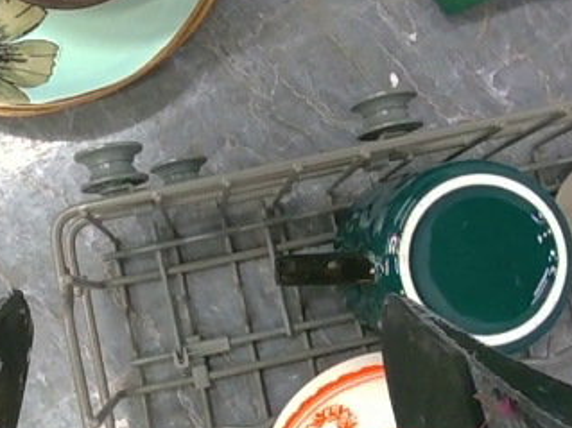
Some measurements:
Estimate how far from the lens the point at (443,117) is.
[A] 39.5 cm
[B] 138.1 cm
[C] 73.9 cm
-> A
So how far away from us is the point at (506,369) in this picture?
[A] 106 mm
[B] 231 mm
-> A
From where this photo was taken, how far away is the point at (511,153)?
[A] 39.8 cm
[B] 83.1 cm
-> A
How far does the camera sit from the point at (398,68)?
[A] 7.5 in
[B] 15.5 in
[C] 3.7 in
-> B
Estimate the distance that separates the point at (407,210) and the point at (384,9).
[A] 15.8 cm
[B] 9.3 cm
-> A
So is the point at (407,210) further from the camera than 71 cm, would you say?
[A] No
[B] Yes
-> A
